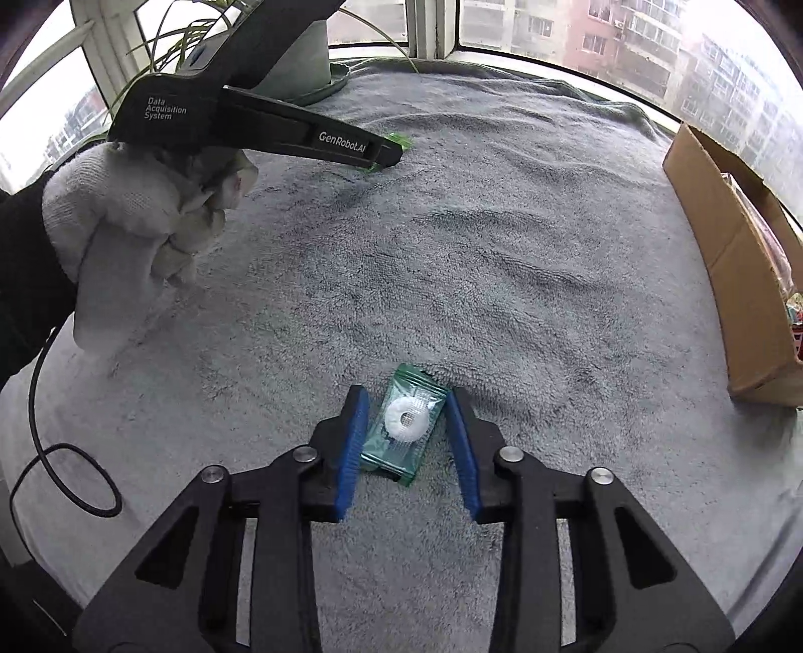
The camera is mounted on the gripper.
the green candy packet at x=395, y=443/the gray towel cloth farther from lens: gray towel cloth
